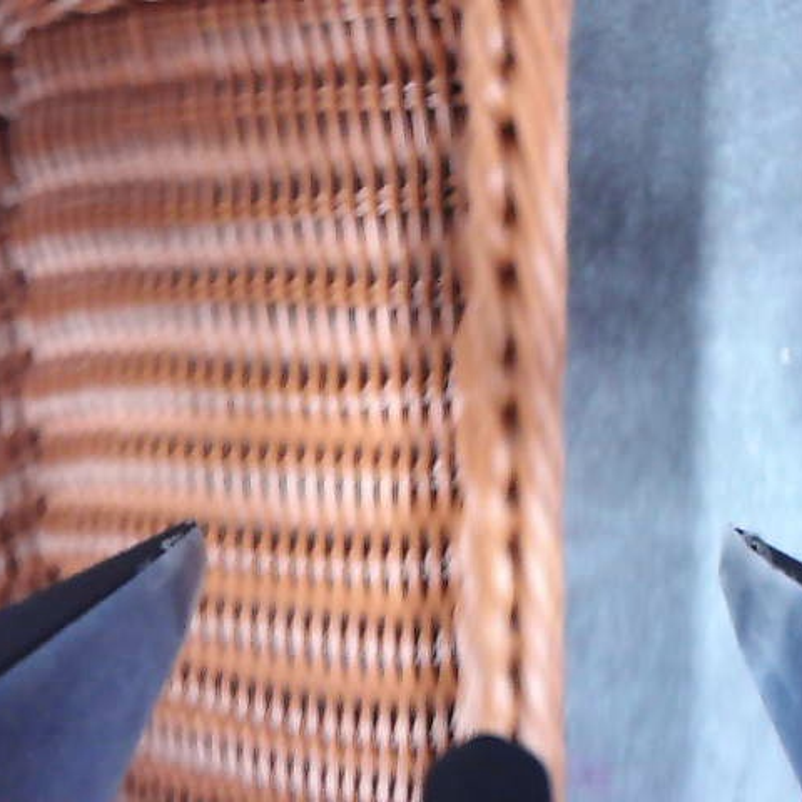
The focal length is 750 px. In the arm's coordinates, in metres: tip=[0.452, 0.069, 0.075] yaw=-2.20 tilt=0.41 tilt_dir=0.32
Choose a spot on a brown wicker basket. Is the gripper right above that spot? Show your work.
Brown wicker basket: pixel (251, 234)
Where the gripper would land: (545, 480)
Error right in the picture ≈ -0.072 m
Error up in the picture ≈ 0.056 m
Picture right, in the arm's axes = (cos(yaw), sin(yaw)) = (cos(-2.20), sin(-2.20)) = (-0.589, -0.808)
Picture up, in the arm's axes = (-sin(yaw), cos(yaw)) = (0.808, -0.589)
Move = error right · picture right + error up · picture up = -0.072 · (-0.589, -0.808) + 0.056 · (0.808, -0.589) = (0.088, 0.025) m
Target = tip + move = (0.452, 0.069) + (0.088, 0.025) = (0.540, 0.094) m
Length of the move = √(0.088² + 0.025²) = 0.091 m
Lined up (within 0.02 m)? 0.091 ≥ 0.02, so no
